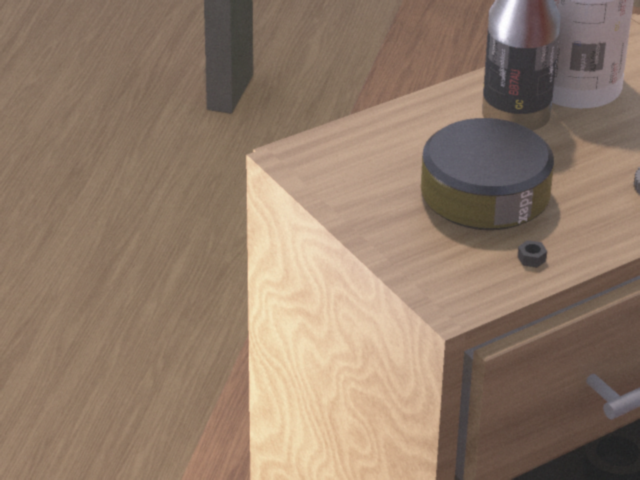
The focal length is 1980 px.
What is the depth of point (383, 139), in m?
1.347
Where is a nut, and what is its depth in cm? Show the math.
Position in the image: (532, 254)
Opposite edges: (518, 251), (546, 256)
Size in the image = √((546 − 518)² + (256 − 251)²) = 28 px
Physical size ≈ 1.7 cm
Distance from the camera = focal length × physical size ÷ size in the image = 1980 × 1.7 ÷ 28 = 120.2 cm
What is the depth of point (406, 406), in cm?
125.1
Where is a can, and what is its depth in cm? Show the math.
Position in the image: (487, 173)
Opposite edges: (421, 174), (552, 174)
Size in the image = 552 − 421 = 131 px
Physical size ≈ 8.4 cm
Distance from the camera = focal length × physical size ÷ size in the image = 1980 × 8.4 ÷ 131 = 127.0 cm
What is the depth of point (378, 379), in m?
1.272
